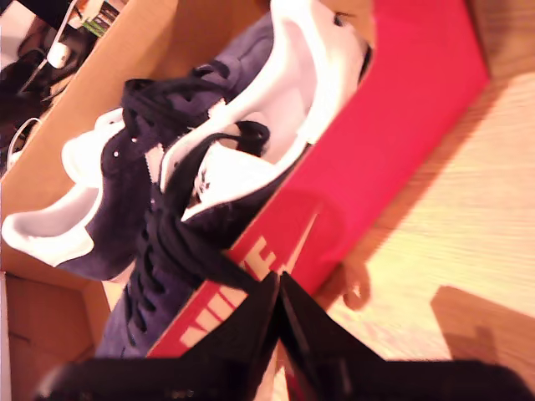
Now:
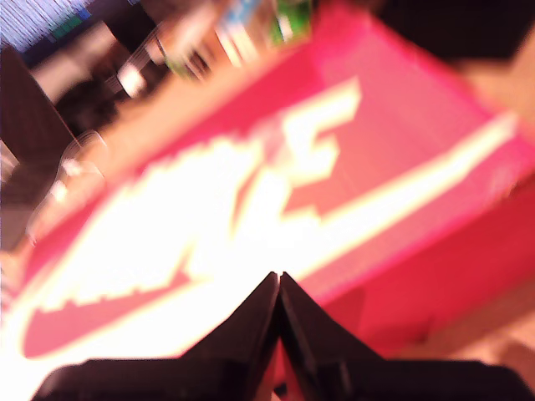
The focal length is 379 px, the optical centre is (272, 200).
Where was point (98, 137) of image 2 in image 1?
[33, 118]
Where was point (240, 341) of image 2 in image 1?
on the gripper
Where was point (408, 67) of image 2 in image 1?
out of view
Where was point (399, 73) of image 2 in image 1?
out of view
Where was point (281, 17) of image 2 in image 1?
out of view
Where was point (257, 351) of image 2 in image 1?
on the gripper
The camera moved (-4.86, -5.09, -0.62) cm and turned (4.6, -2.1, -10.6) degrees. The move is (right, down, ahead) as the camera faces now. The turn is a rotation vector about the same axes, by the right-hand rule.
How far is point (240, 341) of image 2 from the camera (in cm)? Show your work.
In image 1: it moves with the camera, so can't triangulate
Depth ≈ 8.5 cm
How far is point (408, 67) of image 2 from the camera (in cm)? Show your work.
In image 1: out of view, so can't triangulate
Depth ≈ 21.6 cm
